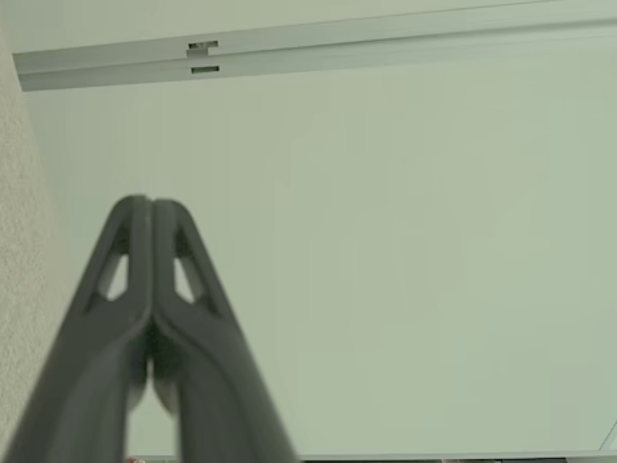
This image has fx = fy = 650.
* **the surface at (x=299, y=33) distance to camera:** 730 mm
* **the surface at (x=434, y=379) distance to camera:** 1170 mm
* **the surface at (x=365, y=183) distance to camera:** 886 mm
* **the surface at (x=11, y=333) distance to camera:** 325 mm
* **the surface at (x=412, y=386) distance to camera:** 1177 mm
